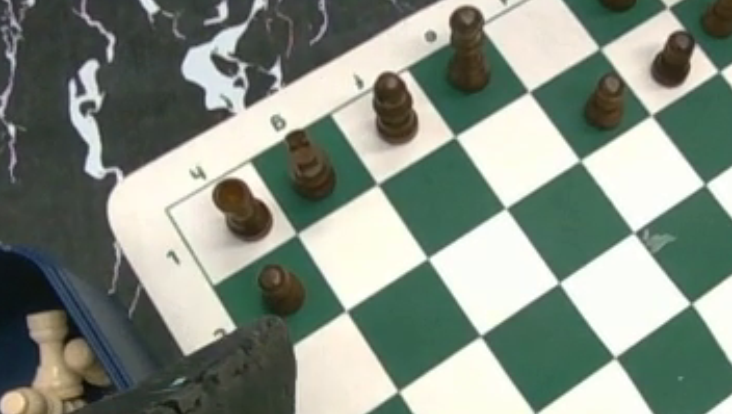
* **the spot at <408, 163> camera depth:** 36.7 centimeters
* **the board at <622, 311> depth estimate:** 33.6 centimeters
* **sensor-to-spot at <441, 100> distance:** 37.5 centimeters
